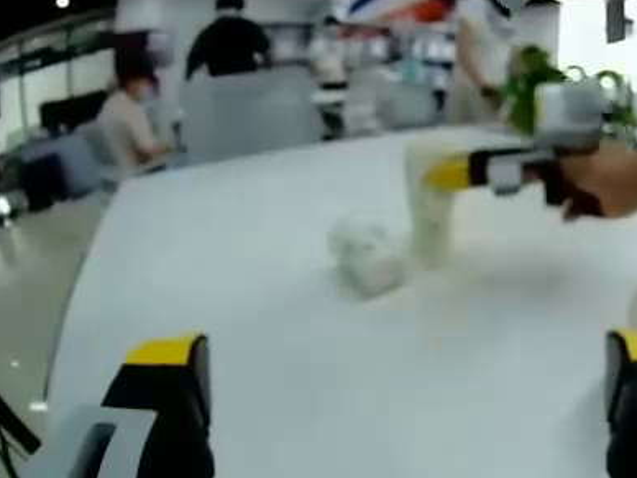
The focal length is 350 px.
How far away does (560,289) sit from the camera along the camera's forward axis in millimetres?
336

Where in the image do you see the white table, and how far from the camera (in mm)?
(380, 442), 227 mm

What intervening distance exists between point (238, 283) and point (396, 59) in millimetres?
5179

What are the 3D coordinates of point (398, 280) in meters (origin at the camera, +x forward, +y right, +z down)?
(0.388, 0.088, 0.047)

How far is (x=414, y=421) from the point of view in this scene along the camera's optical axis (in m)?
0.238

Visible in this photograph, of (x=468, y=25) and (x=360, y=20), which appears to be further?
(x=360, y=20)

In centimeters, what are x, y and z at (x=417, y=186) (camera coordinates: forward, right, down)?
(36.5, 10.7, -5.6)

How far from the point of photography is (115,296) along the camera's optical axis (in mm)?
421

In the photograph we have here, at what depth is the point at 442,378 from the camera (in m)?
0.270

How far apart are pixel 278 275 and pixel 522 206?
447 mm

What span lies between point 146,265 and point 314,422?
364 mm

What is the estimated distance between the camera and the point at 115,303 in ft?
1.335

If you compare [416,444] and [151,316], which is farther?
[151,316]

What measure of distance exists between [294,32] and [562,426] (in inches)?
212.59

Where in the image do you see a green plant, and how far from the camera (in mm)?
[527, 81], 652 mm

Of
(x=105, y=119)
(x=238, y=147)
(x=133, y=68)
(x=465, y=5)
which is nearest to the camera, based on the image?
(x=238, y=147)

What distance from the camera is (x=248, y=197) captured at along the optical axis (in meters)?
0.717

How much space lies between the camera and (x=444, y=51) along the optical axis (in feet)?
15.771

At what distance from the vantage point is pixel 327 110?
2799 millimetres
